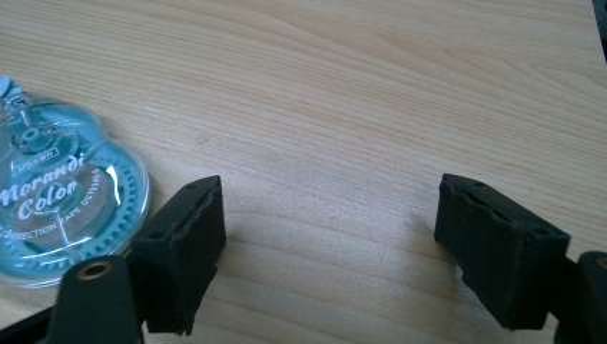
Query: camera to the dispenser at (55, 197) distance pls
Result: 3.7 in
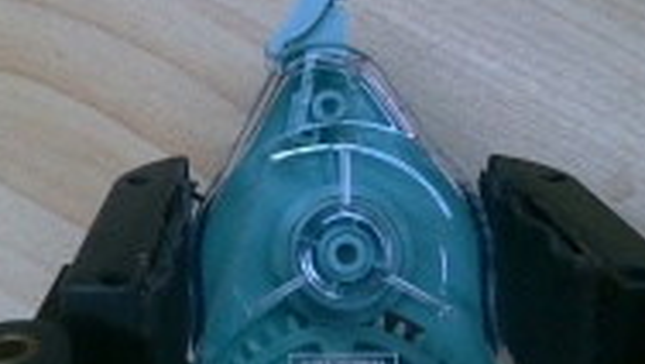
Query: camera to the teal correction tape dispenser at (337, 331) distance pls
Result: 3.3 in
